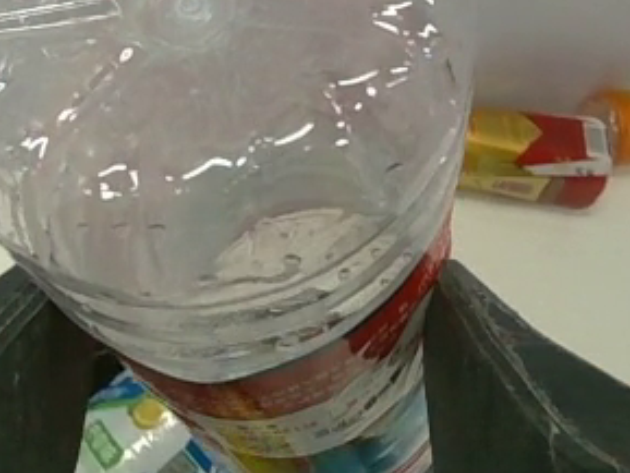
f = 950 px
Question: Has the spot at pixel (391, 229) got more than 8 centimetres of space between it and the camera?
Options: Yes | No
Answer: Yes

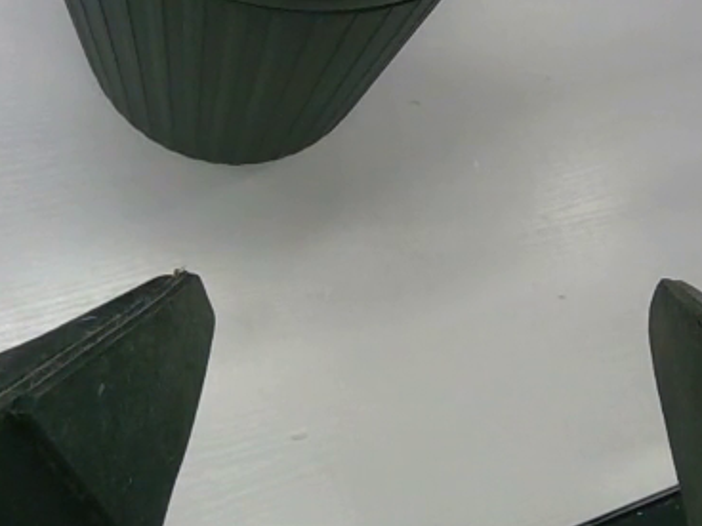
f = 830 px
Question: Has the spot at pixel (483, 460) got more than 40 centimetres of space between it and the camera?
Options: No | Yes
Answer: Yes

